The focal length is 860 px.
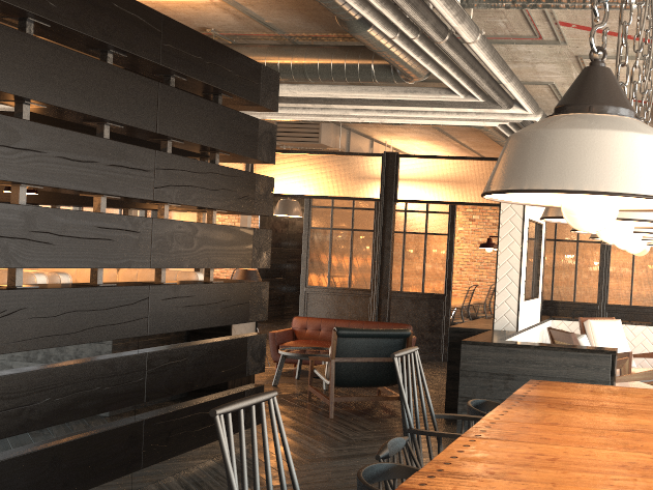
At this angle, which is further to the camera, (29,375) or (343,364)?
(343,364)

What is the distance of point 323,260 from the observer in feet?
41.4

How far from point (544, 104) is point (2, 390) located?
6147mm

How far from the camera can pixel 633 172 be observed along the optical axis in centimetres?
121

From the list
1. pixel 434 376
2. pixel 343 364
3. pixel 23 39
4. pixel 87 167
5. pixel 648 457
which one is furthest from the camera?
pixel 434 376

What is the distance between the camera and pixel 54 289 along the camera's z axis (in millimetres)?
4590

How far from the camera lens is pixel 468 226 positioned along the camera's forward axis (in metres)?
15.6

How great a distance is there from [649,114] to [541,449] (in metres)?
1.77

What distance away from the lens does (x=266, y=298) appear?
6666 millimetres

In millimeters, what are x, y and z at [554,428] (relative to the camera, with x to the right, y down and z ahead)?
(899, 733, 3317)

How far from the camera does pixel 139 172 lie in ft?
17.0

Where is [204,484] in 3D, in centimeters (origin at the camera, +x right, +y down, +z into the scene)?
(-71, 145, 549)

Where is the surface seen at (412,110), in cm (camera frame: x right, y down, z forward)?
(77, -120, 781)

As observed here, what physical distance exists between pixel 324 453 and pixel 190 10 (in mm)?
3294

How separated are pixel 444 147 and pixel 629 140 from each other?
11.9 metres

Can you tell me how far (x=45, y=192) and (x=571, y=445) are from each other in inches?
201

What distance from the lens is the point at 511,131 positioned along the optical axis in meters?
8.62

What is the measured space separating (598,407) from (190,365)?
282 cm

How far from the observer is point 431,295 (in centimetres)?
1199

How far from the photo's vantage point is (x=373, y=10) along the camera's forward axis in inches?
187

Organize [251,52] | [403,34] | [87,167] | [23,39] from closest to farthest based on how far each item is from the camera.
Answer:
[23,39], [87,167], [403,34], [251,52]

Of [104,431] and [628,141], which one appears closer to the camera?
[628,141]

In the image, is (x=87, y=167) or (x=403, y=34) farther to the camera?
(x=403, y=34)
